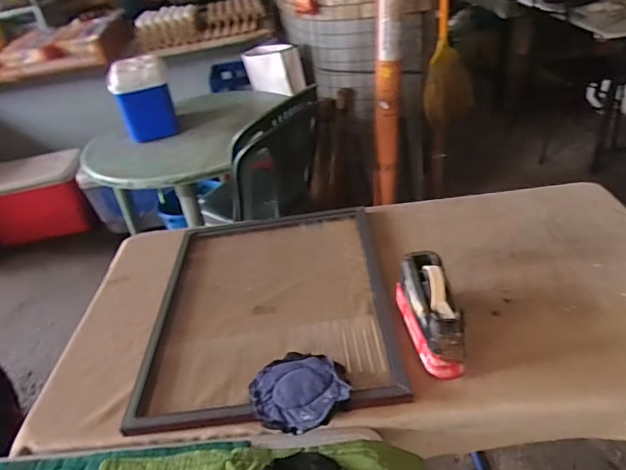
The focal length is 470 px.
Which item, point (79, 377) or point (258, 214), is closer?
point (79, 377)

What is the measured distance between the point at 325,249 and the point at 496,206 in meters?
0.43

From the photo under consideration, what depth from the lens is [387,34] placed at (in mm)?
1864

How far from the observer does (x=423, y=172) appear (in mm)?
2377

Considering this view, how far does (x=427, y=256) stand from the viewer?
0.87m

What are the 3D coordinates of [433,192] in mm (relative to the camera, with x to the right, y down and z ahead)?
(631, -220, 2469)

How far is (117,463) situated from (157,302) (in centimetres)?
36.3

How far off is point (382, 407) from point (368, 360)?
0.09 metres

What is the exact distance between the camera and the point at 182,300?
1.01 m

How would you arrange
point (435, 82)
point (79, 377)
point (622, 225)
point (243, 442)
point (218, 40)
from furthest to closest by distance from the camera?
point (218, 40), point (435, 82), point (622, 225), point (79, 377), point (243, 442)

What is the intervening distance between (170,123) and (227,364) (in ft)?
4.68

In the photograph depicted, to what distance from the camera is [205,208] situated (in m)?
1.98

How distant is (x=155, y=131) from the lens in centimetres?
191.9

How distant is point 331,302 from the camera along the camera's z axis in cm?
96.4

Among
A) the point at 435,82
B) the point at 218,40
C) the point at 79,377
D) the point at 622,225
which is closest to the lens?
the point at 79,377

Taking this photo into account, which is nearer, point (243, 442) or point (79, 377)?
point (243, 442)

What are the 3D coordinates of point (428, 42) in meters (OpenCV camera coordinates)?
(0.488, -0.814, 1.993)

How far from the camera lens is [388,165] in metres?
2.19

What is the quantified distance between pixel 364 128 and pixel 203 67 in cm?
109.7

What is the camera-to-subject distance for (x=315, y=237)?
3.892 ft

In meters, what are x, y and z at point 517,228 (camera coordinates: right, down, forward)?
(0.464, -0.015, 1.073)

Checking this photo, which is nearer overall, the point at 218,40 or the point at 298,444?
the point at 298,444

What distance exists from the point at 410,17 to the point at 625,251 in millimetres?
1323
